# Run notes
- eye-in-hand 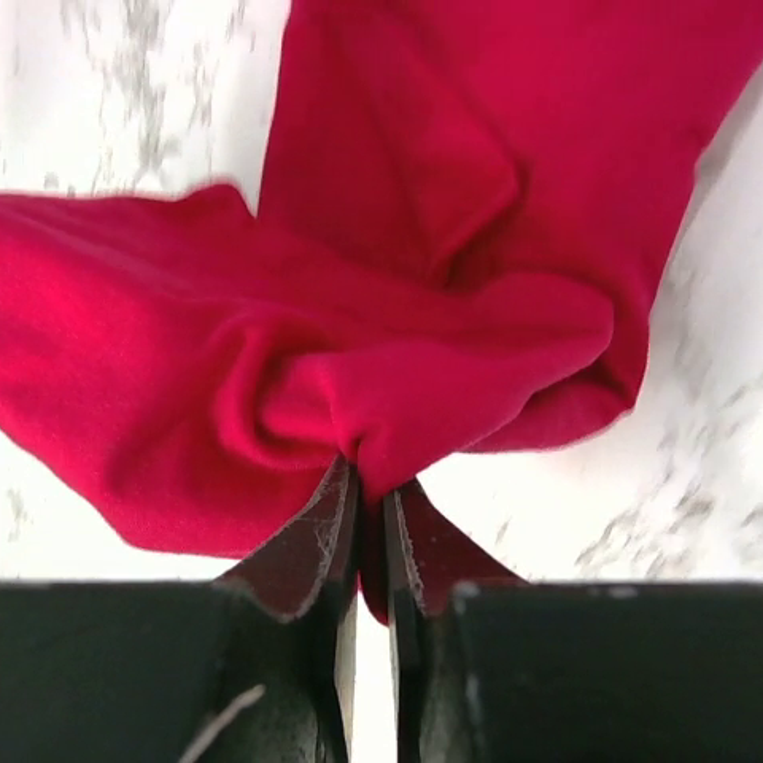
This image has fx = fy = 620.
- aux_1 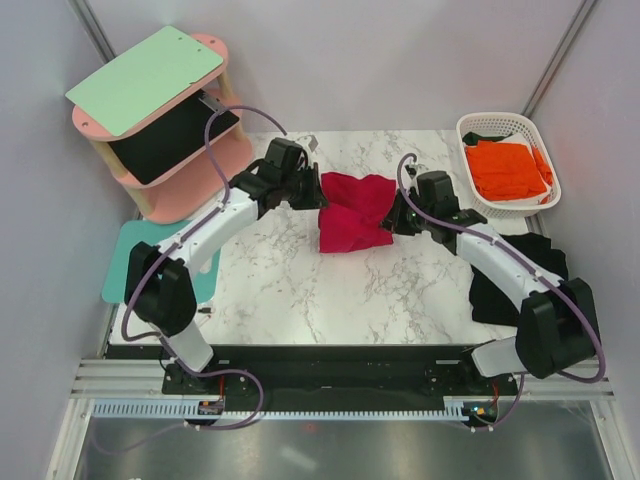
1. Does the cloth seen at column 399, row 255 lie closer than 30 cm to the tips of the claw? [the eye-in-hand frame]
Yep
